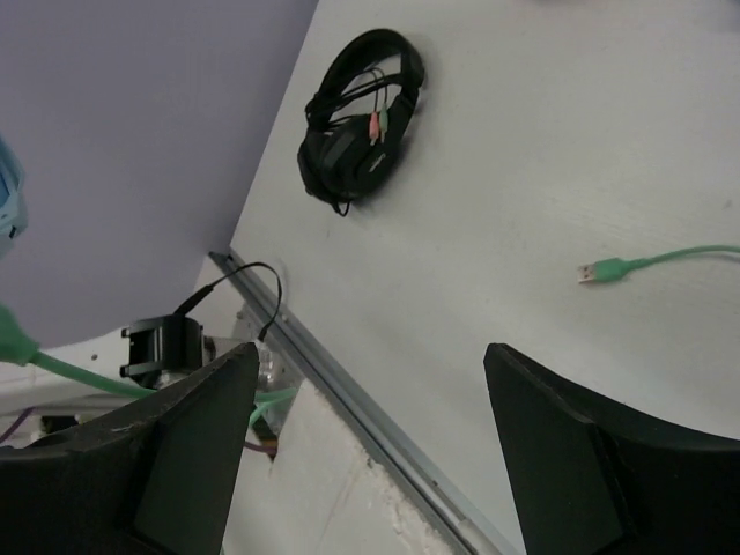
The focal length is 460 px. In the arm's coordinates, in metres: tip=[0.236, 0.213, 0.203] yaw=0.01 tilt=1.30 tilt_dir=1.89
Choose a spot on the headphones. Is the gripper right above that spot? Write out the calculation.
Headphones: pixel (348, 155)
Going straight down, the gripper lands at: (622, 386)
Offset right in the image ~ -0.191 m
Offset up in the image ~ 0.234 m
Image right, in the arm's axes = (cos(yaw), sin(yaw)) = (cos(0.01), sin(0.01)) = (1.000, 0.010)
Image up, in the arm's axes = (-sin(yaw), cos(yaw)) = (-0.010, 1.000)
Move = offset right * image right + offset up * image up = -0.191 * (1.000, 0.010) + 0.234 * (-0.010, 1.000) = (-0.193, 0.232) m
Target = tip + move = (0.236, 0.213) + (-0.193, 0.232) = (0.043, 0.445) m
Distance to move = sqrt((-0.193)**2 + 0.232**2) = 0.302 m
Lined up (within 0.02 m)? 0.302 >= 0.02, so no
